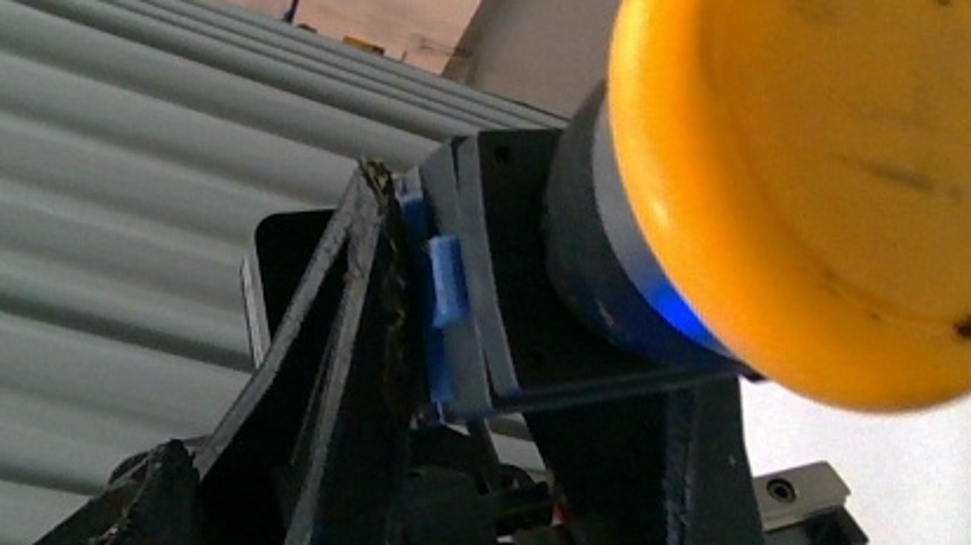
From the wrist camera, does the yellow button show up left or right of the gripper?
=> right
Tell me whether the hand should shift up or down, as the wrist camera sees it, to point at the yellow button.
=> up
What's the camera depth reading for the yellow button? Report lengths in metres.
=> roughly 0.059 meters
